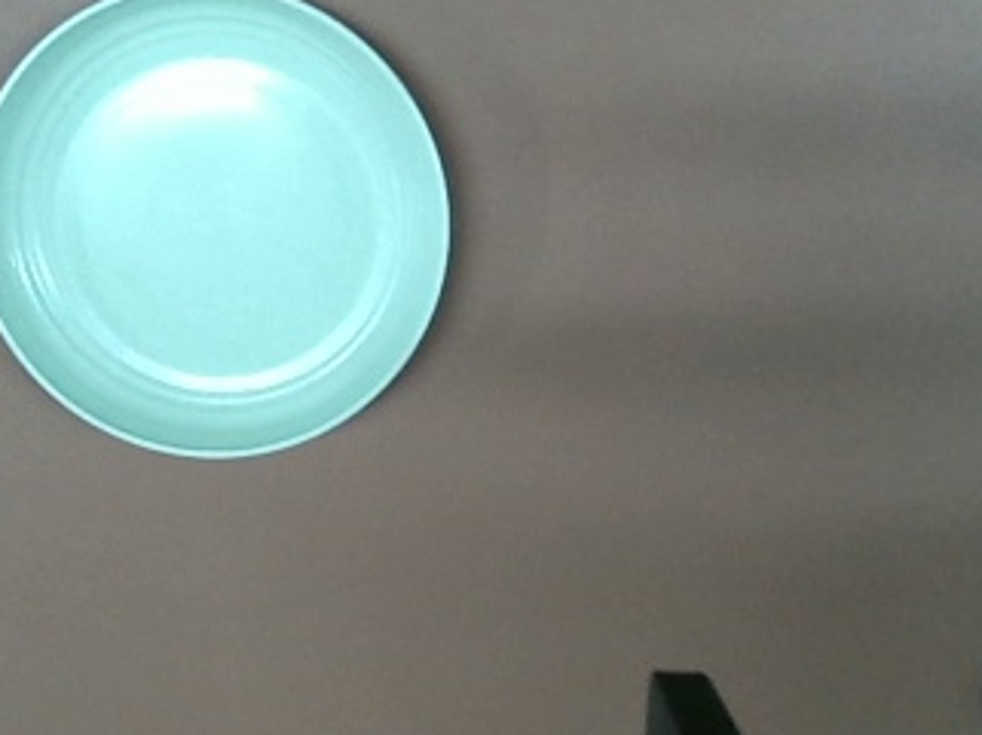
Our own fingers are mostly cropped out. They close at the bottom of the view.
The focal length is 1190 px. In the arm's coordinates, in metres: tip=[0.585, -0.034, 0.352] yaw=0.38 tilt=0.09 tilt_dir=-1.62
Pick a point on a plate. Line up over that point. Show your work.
Plate: at (206, 203)
Where the gripper would land: (384, 284)
Gap right in the picture ≈ -0.077 m
Gap up in the picture ≈ 0.035 m
Picture right, in the arm's axes = (cos(yaw), sin(yaw)) = (cos(0.38), sin(0.38)) = (0.929, 0.371)
Picture up, in the arm's axes = (-sin(yaw), cos(yaw)) = (-0.371, 0.929)
Move = gap right * picture right + gap up * picture up = -0.077 * (0.929, 0.371) + 0.035 * (-0.371, 0.929) = (-0.085, 0.004) m
New position = tip + move = (0.585, -0.034) + (-0.085, 0.004) = (0.500, -0.030) m
Length of the move = sqrt((-0.085)^2 + 0.004^2) = 0.085 m
Lined up already (within 0.02 m)? 0.085 >= 0.02, so no
